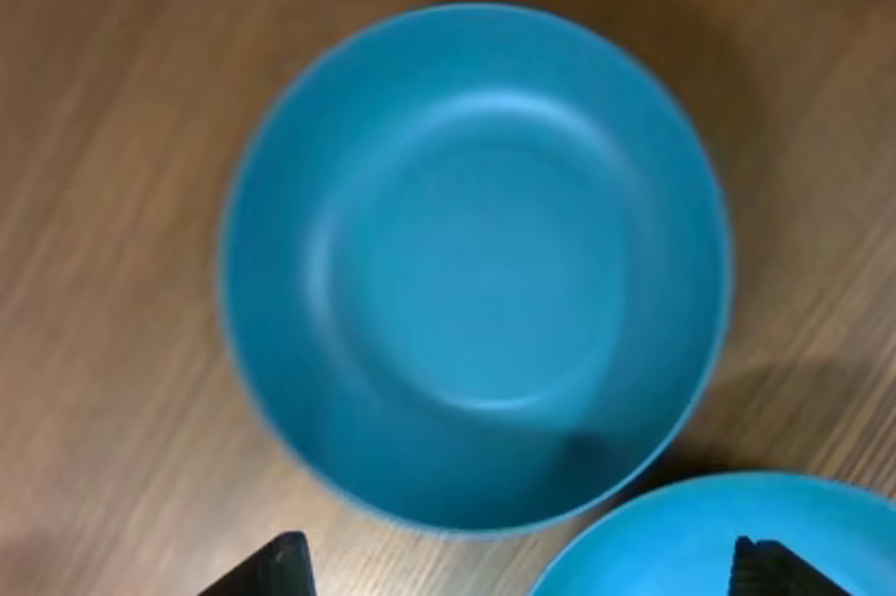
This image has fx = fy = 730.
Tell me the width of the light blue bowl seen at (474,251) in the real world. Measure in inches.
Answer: approximately 7.8 in
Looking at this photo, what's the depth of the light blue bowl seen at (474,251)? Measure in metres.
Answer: approximately 0.317 m
